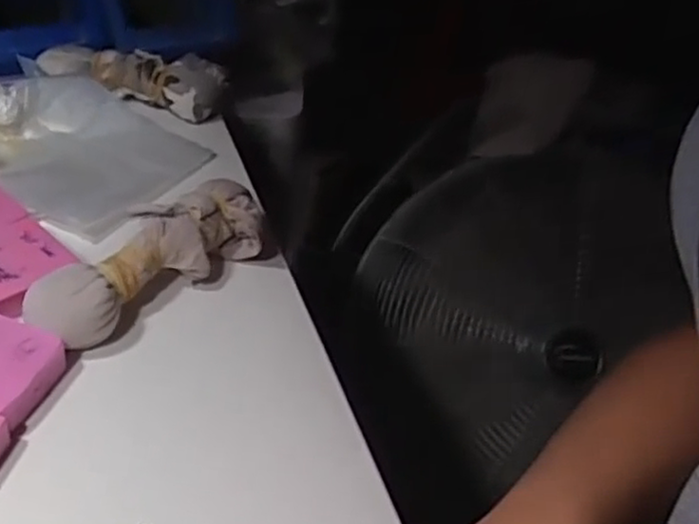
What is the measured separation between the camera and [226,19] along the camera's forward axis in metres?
0.713

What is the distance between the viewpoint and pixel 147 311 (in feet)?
1.321

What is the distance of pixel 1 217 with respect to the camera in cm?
41.0

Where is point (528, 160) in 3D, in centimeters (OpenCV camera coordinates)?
(22.1, -13.0, 94.3)

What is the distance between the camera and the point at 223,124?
595 mm

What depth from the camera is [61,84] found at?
539mm

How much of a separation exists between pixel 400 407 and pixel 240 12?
25.69 inches

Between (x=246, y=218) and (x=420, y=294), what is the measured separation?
21.82 inches

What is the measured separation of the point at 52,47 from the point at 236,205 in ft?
0.941

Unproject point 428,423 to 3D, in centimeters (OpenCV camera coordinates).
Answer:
(11.5, 25.1, 110.6)

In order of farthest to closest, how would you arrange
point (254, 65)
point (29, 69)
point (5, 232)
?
point (254, 65) > point (29, 69) > point (5, 232)

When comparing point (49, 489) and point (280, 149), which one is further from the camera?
point (280, 149)

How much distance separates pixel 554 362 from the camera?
0.902 m

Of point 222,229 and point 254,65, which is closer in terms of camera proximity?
point 222,229

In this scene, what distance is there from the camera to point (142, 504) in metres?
0.474

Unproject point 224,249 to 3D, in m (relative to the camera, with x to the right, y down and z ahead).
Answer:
(-0.083, -0.009, 0.445)

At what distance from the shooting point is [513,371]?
107.8 centimetres

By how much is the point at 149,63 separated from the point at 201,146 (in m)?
0.091

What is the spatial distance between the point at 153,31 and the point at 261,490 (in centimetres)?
41.5

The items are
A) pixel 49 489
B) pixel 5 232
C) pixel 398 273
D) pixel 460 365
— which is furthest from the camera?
pixel 460 365

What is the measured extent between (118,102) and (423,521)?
832 millimetres

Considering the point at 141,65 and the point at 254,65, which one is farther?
the point at 254,65

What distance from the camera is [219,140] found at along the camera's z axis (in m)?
0.568
